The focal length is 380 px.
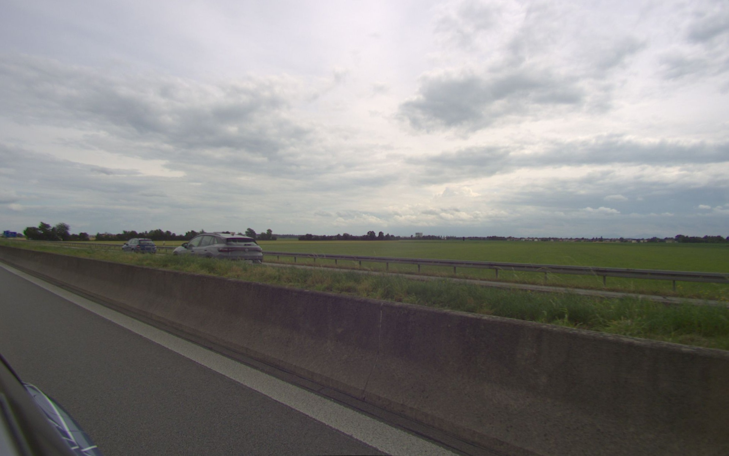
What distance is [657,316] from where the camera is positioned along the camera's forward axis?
9.16 feet

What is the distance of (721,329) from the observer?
8.88 feet

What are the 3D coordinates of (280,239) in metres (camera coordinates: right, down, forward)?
(-2.30, 0.35, 11.03)

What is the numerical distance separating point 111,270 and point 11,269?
13121 mm

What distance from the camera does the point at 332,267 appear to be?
19.2 ft

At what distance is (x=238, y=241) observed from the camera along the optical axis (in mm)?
12408

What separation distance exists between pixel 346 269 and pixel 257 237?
20.1 ft

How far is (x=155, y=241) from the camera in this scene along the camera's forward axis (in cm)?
2916

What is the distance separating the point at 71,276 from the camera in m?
11.2

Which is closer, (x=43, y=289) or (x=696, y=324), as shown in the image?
(x=696, y=324)

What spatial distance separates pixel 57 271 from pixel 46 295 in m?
3.91

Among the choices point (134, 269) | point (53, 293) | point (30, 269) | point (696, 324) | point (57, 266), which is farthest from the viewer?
point (30, 269)

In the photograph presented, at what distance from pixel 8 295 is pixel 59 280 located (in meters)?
2.21

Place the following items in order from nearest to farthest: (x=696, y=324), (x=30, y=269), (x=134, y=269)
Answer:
(x=696, y=324)
(x=134, y=269)
(x=30, y=269)

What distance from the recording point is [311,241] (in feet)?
38.3

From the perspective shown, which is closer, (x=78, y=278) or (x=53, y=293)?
(x=53, y=293)

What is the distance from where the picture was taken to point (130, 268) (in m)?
8.00

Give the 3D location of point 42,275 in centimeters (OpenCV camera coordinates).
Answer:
(-1119, 168, 1340)

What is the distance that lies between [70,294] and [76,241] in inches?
3318

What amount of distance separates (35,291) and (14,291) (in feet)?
2.46

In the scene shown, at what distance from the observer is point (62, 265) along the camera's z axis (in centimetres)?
1224

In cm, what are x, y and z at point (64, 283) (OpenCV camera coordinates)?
(-856, 159, 1102)

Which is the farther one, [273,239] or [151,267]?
[273,239]
